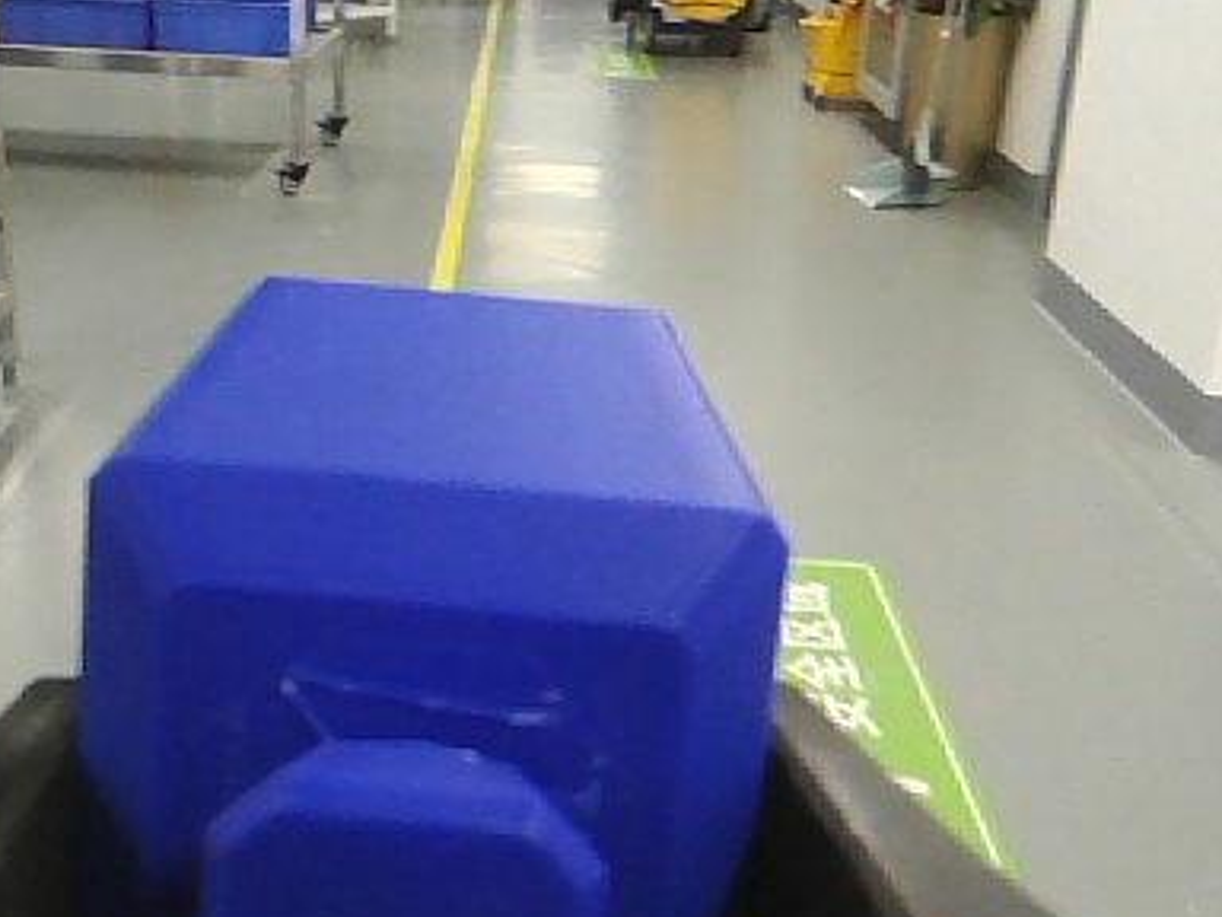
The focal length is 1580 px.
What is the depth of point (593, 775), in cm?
9.9
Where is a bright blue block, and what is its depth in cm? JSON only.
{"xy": [408, 517], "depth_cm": 10.5}
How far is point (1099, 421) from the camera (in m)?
3.11
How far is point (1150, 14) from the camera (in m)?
3.28
